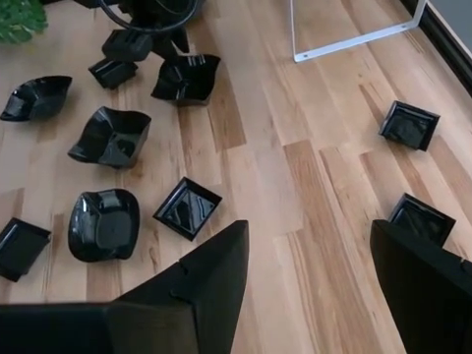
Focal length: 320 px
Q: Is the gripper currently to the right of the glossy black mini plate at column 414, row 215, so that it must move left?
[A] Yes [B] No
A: [B] No
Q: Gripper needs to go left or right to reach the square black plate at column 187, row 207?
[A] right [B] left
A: [B] left
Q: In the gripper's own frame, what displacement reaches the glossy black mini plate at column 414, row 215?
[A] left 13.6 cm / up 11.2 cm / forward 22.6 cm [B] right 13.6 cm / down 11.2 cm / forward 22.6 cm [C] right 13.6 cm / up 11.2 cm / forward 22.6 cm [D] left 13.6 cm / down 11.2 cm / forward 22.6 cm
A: [B] right 13.6 cm / down 11.2 cm / forward 22.6 cm
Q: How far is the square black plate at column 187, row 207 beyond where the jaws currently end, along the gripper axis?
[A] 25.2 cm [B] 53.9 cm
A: [A] 25.2 cm
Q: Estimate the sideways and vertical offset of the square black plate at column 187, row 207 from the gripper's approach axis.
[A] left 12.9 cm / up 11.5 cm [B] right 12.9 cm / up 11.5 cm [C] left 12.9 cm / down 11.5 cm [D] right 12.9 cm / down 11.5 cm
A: [C] left 12.9 cm / down 11.5 cm
